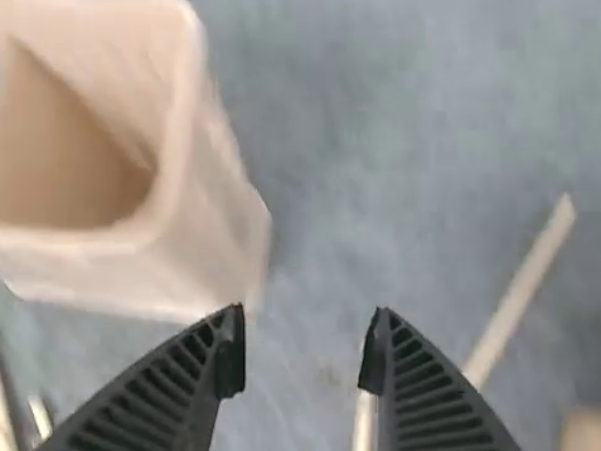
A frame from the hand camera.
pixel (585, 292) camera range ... 286 mm
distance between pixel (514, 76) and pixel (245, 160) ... 158 mm
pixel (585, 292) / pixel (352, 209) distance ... 123 mm
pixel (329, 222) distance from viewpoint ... 309 mm
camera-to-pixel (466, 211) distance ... 304 mm
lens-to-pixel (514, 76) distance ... 322 mm
